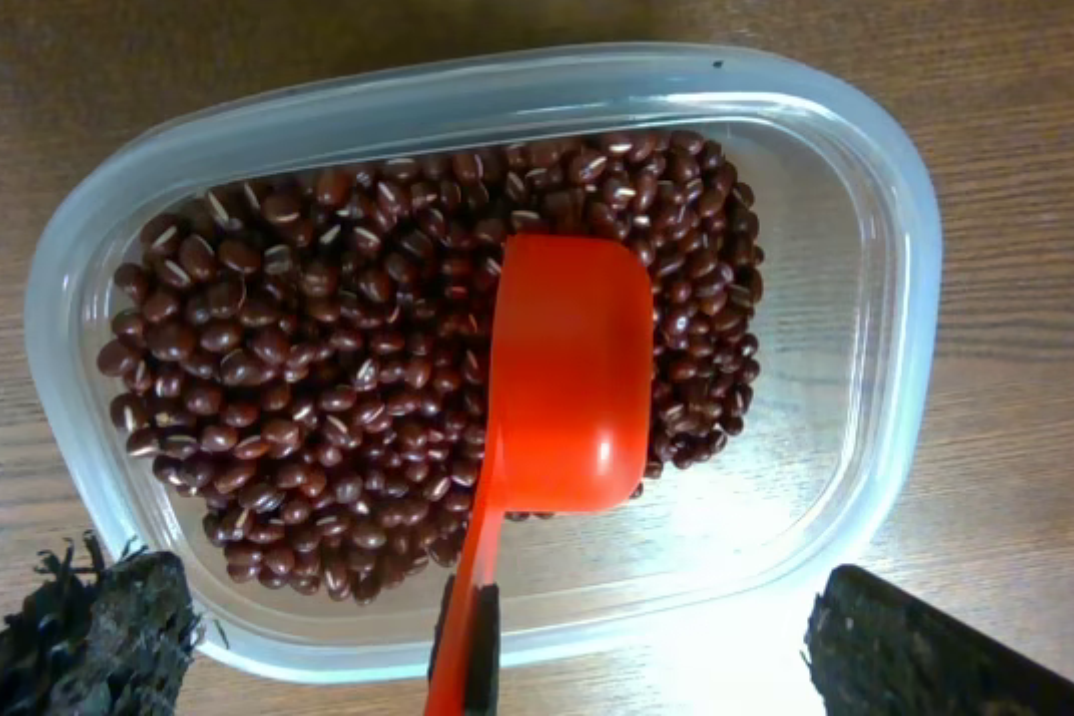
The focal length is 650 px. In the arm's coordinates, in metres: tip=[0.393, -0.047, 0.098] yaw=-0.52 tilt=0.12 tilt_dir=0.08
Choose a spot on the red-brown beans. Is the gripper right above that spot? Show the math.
Red-brown beans: pixel (299, 335)
Going straight down, the gripper lands at: (494, 474)
Error right in the image ~ -0.036 m
Error up in the image ~ 0.025 m
Image right, in the arm's axes = (cos(yaw), sin(yaw)) = (cos(-0.52), sin(-0.52)) = (0.868, -0.497)
Image up, in the arm's axes = (-sin(yaw), cos(yaw)) = (0.497, 0.868)
Move = error right * image right + error up * image up = -0.036 * (0.868, -0.497) + 0.025 * (0.497, 0.868) = (-0.019, 0.040) m
Goal = tip + move = (0.393, -0.047) + (-0.019, 0.040) = (0.374, -0.007) m
Length of the move = sqrt((-0.019)**2 + 0.040**2) = 0.044 m
Lined up (within 0.02 m)? 0.044 >= 0.02, so no
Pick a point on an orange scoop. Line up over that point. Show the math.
Orange scoop: pixel (568, 366)
Going straight down, the gripper lands at: (494, 474)
Error right in the image ~ 0.014 m
Error up in the image ~ 0.022 m
Image right, in the arm's axes = (cos(yaw), sin(yaw)) = (cos(-0.52), sin(-0.52)) = (0.868, -0.497)
Image up, in the arm's axes = (-sin(yaw), cos(yaw)) = (0.497, 0.868)
Move = error right * image right + error up * image up = 0.014 * (0.868, -0.497) + 0.022 * (0.497, 0.868) = (0.023, 0.012) m
Goal = tip + move = (0.393, -0.047) + (0.023, 0.012) = (0.416, -0.035) m
Length of the move = sqrt(0.023**2 + 0.012**2) = 0.026 m
Lined up before the move (within 0.02 m)? 0.026 >= 0.02, so no
